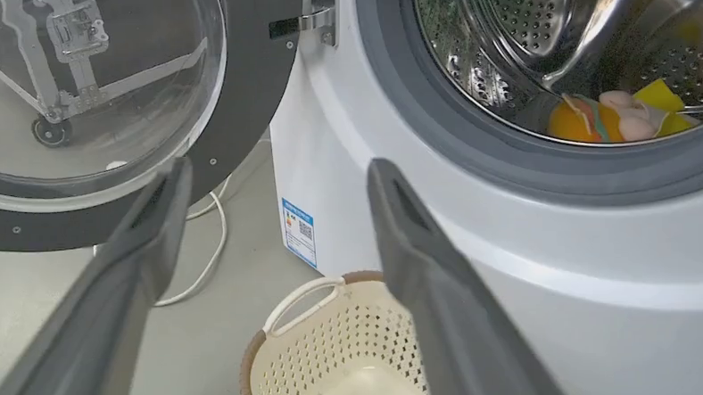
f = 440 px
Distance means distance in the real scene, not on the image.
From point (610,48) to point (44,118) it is seventy-three centimetres.
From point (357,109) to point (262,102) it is eleven centimetres.
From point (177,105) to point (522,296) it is thirty-six centimetres.
